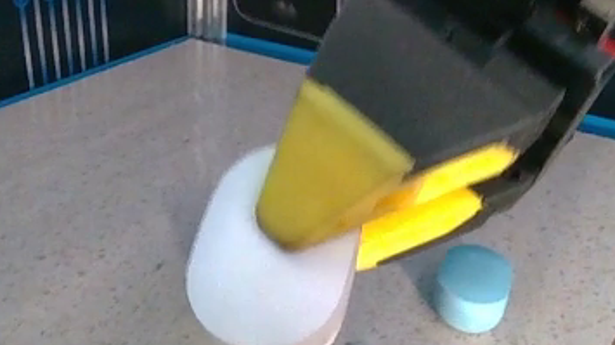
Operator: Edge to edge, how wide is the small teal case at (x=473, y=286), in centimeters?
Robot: approximately 4.1 centimeters
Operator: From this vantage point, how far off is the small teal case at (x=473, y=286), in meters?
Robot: approximately 0.373 meters
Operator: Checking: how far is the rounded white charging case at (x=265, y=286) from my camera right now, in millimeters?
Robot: approximately 159 millimeters
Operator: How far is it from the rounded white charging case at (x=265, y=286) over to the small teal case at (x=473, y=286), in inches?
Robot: approximately 9.7 inches
